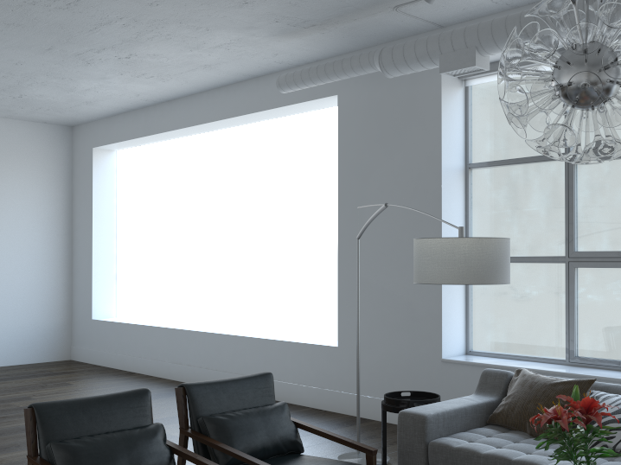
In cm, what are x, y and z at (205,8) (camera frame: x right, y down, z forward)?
(-77, -165, 569)

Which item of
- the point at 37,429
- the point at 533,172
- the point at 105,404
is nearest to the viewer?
the point at 37,429

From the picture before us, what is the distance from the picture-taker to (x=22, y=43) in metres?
6.65

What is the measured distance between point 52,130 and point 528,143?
30.0ft

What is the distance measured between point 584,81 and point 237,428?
268 cm

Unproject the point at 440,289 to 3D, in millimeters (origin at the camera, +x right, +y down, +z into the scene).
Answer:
(1037, 451, 6072)

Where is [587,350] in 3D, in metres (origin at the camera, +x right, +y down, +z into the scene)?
(5.98, 2.55, 16.36)

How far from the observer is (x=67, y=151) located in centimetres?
1068

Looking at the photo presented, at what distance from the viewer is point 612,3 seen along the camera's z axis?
220 cm

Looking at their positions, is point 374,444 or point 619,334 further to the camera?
point 619,334

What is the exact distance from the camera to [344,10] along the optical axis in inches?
226

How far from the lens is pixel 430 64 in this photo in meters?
5.40

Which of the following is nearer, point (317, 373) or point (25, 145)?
point (317, 373)

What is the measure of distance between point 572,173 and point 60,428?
12.9 ft

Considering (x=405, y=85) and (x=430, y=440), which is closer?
(x=430, y=440)

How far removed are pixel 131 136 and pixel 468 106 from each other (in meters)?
4.80

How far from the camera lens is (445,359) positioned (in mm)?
6000

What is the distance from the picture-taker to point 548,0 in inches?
91.4

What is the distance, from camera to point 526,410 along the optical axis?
13.9 ft

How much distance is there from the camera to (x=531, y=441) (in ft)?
13.3

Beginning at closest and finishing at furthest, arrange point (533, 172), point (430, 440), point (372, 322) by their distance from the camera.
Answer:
point (430, 440)
point (372, 322)
point (533, 172)

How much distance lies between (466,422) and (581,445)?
2052 millimetres

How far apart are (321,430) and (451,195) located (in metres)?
2.59
